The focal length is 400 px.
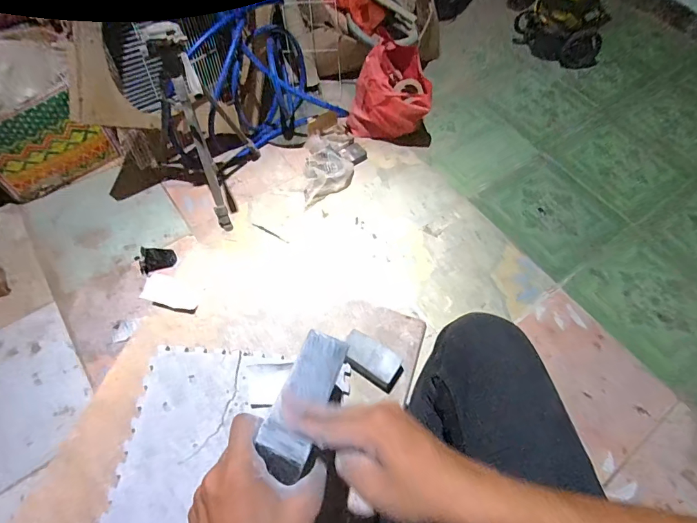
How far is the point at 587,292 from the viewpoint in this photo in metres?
1.174

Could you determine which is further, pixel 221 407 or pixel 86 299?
pixel 86 299

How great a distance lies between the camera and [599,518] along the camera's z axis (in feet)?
0.895

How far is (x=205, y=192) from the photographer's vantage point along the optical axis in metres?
1.284

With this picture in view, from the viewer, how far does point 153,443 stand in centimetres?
57.0

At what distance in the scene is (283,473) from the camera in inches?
12.67

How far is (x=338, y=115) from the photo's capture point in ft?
4.548

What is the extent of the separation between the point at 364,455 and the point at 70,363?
1.022m

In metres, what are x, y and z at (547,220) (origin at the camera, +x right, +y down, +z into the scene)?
(0.634, -0.131, 1.286)

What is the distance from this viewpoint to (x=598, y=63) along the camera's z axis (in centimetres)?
167.7

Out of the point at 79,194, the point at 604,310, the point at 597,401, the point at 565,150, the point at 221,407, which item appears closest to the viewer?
the point at 221,407

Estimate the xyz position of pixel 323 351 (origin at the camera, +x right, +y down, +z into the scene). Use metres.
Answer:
(-0.026, 0.091, 0.406)

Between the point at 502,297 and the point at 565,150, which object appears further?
the point at 565,150

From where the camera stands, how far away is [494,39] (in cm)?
170.2

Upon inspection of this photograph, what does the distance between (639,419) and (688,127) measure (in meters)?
1.196

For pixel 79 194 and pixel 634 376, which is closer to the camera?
pixel 634 376

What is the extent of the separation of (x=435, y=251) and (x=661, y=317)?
637mm

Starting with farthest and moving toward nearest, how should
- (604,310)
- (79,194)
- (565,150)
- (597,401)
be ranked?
(565,150)
(79,194)
(604,310)
(597,401)

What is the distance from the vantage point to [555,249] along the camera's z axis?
1.246 meters

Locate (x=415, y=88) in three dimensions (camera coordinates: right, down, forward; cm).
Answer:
(21.5, -55.8, 129.9)

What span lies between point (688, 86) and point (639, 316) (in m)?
1.059

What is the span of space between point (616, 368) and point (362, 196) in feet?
2.836

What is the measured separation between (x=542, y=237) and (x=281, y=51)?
3.483ft
